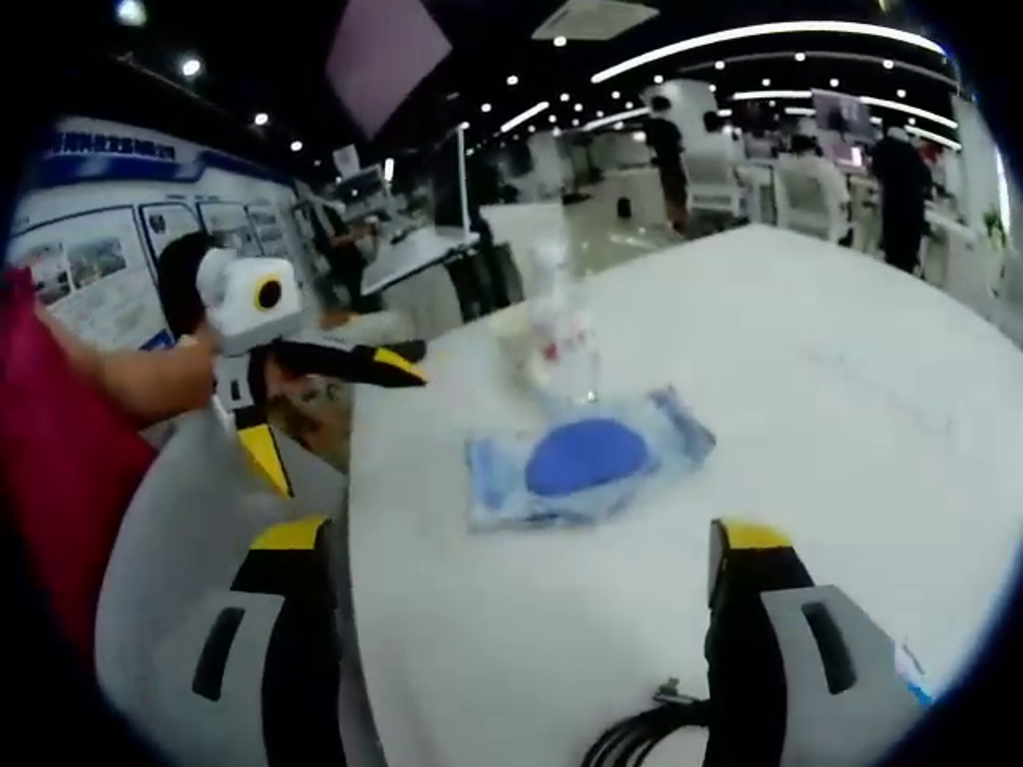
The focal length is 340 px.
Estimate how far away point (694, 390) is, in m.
0.34
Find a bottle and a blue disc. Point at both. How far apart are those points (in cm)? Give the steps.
Bottle: pixel (566, 360), depth: about 32.4 cm
Blue disc: pixel (587, 454), depth: about 29.6 cm
Gap across the image: about 8.7 cm
Depth gap = 32.4 - 29.6 = 2.8 cm
Distance = sqrt(gap across the image^2 + depth gap^2) = sqrt(8.7^2 + 2.8^2) = 9.1 cm
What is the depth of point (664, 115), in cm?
241.2
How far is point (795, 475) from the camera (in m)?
0.21
